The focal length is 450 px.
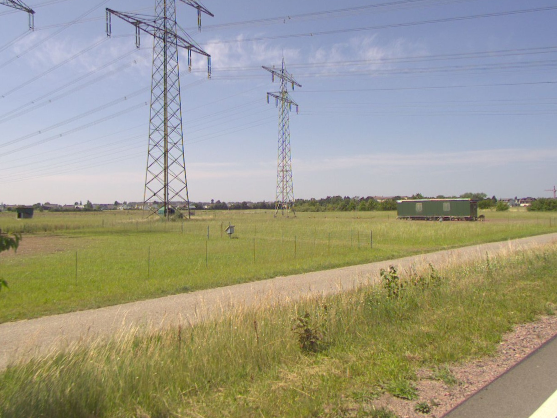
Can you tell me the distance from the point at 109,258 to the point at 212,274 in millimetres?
6530

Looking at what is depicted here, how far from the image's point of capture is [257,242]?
2844 cm

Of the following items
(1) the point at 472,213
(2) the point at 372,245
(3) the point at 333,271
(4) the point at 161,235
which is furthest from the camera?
(1) the point at 472,213

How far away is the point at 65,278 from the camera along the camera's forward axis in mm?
14109

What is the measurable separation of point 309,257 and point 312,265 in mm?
3216

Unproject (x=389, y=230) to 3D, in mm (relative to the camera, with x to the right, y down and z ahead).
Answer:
(8992, 1713, 39429)

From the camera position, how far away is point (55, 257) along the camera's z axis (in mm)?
19890

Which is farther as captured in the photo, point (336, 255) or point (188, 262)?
point (336, 255)

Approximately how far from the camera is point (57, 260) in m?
18.7

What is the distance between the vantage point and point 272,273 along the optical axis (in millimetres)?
15976

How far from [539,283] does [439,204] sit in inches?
2864

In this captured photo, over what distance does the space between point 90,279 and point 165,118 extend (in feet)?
168

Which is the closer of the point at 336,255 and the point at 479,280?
the point at 479,280

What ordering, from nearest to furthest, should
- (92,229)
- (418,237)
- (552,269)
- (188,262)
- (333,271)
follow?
(552,269) < (333,271) < (188,262) < (418,237) < (92,229)

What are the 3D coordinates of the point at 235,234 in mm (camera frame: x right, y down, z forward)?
(-3618, 2045, 37227)

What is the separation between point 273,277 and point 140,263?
5.73 m

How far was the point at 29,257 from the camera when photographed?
20188 millimetres

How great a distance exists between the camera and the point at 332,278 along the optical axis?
15.5m

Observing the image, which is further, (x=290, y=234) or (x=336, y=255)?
(x=290, y=234)

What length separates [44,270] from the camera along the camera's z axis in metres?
16.0

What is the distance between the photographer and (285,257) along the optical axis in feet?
68.3

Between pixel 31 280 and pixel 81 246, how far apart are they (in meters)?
13.1

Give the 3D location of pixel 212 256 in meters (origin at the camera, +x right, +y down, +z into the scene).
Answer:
(-3.07, 2.11, 20.87)
